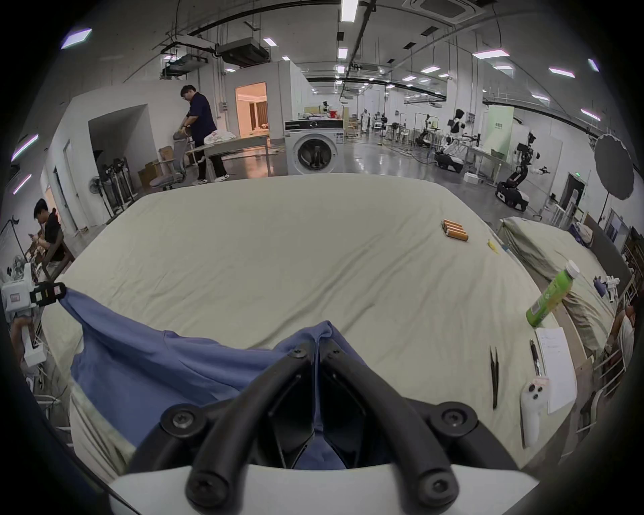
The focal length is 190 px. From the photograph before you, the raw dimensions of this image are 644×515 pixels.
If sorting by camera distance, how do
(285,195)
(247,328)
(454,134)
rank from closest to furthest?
(247,328), (285,195), (454,134)

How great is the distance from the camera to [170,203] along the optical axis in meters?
0.761

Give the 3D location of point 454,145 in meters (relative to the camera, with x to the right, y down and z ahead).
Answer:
(3.040, -2.580, 3.187)

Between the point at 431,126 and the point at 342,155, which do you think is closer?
the point at 342,155

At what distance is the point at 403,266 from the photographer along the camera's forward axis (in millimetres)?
399

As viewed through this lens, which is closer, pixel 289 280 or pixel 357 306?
pixel 357 306

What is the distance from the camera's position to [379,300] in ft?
1.095

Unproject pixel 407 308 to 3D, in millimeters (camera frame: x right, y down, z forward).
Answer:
(154, 92, 317)

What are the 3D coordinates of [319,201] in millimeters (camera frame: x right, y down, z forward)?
(-11, -199, 647)

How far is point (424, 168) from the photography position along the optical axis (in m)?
3.415

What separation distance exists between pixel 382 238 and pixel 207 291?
1.420ft

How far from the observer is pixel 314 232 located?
497 mm

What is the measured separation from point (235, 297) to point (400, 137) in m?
7.897

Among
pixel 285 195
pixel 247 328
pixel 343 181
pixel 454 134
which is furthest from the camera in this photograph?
pixel 454 134

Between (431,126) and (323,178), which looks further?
(431,126)

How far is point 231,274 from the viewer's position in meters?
0.387

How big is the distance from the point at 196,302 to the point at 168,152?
5.944m

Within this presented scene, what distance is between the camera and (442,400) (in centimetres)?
18.9

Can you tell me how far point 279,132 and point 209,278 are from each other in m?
6.757

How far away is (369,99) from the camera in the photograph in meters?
5.191

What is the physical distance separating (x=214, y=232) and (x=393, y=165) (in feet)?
12.614

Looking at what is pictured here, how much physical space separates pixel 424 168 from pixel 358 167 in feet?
5.340

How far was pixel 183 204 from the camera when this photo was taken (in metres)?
0.717
